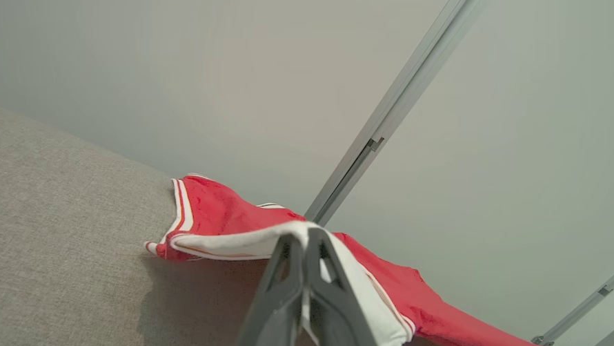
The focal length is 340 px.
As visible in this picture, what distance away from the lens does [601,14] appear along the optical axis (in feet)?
2.184

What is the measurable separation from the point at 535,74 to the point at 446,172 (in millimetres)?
265

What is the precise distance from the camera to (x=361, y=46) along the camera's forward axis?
0.620 metres

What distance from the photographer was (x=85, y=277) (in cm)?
21.6

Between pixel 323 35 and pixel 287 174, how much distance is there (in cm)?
27.0

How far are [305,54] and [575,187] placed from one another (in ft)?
2.500

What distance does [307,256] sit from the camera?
0.086m

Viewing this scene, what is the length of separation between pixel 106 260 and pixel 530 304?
1.199m

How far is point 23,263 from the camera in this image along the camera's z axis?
0.661ft

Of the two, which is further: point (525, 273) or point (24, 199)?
point (525, 273)

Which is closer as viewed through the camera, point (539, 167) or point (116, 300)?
point (116, 300)

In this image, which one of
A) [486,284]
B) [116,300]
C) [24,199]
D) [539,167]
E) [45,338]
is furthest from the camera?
[486,284]

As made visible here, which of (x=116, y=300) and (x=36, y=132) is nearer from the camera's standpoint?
(x=116, y=300)

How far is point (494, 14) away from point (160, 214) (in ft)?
2.193

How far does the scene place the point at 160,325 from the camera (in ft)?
0.701

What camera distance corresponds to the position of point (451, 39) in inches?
25.53

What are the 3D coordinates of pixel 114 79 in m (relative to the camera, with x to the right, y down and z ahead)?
(-0.318, -0.155, 0.572)

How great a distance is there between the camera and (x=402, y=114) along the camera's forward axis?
2.283 feet

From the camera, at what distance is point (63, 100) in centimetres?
57.2

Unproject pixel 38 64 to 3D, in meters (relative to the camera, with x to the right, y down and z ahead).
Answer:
(-0.425, -0.172, 0.541)

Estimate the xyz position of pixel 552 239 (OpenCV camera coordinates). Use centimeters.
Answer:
(67.4, 18.4, 91.5)

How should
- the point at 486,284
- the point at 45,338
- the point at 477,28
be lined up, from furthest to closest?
the point at 486,284, the point at 477,28, the point at 45,338

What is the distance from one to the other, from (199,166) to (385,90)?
0.385 metres
